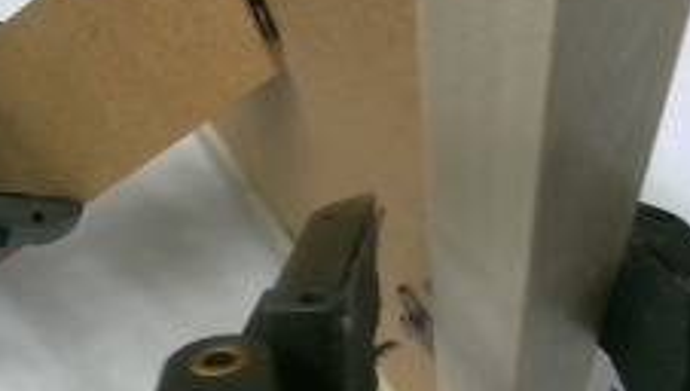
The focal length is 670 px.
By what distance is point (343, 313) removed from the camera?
0.240ft

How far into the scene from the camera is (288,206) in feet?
0.79

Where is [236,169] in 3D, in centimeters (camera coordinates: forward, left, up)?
(29.6, 4.6, 1.1)

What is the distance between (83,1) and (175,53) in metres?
0.03

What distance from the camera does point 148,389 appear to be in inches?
9.47

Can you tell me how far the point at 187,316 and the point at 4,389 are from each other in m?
0.07

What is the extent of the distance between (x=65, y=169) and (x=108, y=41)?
4.2 cm

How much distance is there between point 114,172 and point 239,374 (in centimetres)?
15.3

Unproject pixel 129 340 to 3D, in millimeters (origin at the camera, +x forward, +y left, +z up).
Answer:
(257, 80, -54)

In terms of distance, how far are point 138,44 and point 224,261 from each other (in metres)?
0.11

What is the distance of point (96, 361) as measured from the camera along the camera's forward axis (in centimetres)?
25.4

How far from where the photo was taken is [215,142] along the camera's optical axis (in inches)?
12.39

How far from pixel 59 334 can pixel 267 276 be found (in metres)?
0.08

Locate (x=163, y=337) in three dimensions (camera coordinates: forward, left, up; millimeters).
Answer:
(255, 67, -53)

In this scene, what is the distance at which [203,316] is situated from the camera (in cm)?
25.7

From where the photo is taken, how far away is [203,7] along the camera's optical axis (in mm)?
186

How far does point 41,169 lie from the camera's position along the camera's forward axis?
0.694ft

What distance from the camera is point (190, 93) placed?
0.635ft
